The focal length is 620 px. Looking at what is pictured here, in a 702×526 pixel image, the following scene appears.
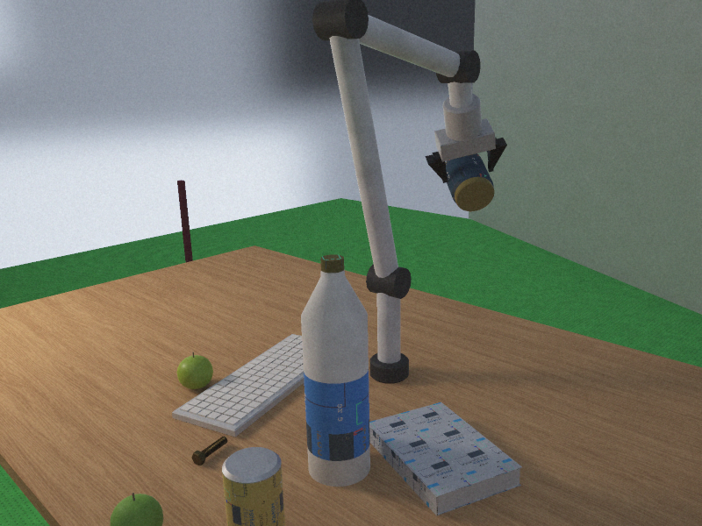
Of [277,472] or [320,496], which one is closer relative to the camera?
[277,472]

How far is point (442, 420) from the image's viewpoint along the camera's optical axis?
94.6cm

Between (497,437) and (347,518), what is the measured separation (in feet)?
0.945

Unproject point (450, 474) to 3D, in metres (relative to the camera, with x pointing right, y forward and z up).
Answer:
(0.131, 0.817, -0.278)

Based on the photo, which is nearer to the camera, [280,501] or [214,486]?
[280,501]

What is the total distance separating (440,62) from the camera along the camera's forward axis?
1.038 meters

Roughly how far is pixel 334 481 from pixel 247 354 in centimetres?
47.0

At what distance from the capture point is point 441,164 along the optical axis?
1229mm

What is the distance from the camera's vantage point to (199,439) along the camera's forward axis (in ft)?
3.161

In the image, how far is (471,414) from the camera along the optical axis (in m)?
1.016

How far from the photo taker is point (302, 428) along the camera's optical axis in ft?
3.241

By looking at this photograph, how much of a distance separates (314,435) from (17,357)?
771mm

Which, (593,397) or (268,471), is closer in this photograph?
(268,471)

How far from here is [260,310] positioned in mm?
1496

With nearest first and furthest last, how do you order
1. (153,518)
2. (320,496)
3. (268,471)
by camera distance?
(268,471)
(153,518)
(320,496)

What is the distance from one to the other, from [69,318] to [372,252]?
0.829 meters

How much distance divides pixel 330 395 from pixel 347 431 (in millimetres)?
58

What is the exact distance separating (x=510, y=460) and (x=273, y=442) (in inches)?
13.85

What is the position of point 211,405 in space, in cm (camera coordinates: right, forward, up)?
(-23.2, 103.0, -23.6)

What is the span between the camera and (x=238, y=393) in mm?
1070

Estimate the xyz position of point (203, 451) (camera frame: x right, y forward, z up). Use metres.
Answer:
(-0.215, 0.905, -0.275)

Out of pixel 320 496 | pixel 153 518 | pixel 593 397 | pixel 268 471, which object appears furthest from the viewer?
pixel 593 397

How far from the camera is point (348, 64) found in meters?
0.904
